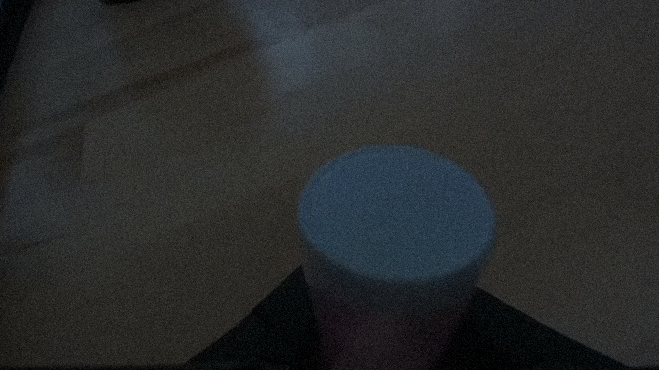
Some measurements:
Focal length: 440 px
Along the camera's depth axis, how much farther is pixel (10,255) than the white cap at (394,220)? ~11 cm
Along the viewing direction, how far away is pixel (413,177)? ~7 cm
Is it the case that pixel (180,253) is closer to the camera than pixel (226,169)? Yes
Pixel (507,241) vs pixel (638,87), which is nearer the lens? Pixel (507,241)
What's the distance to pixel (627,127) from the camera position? ~14 cm
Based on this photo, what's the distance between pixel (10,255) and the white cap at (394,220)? ~17 cm
